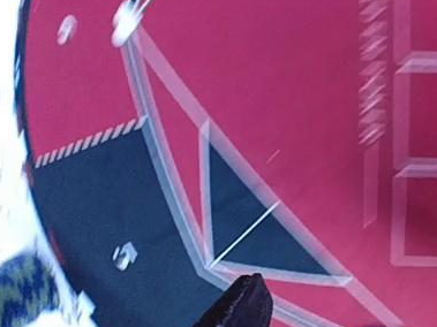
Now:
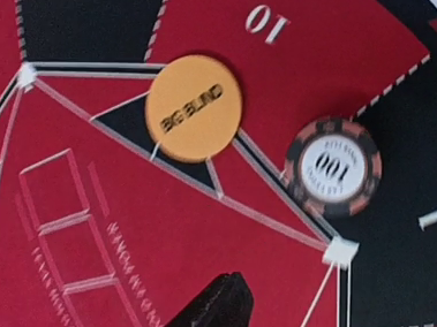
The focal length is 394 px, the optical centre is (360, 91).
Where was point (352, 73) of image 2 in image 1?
out of view
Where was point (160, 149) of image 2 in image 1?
out of view
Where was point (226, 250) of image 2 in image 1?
out of view
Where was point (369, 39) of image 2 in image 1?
out of view
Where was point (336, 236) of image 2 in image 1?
out of view
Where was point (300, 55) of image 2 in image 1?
out of view
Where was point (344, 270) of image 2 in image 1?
out of view
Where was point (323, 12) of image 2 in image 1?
out of view
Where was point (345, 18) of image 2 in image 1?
out of view
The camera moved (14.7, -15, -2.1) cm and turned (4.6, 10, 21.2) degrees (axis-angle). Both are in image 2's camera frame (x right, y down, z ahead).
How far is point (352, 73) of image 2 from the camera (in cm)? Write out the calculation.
In image 1: out of view, so can't triangulate
Depth by eye ≈ 17.8 cm
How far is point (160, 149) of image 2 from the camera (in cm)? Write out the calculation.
In image 1: out of view, so can't triangulate
Depth by eye ≈ 17.2 cm
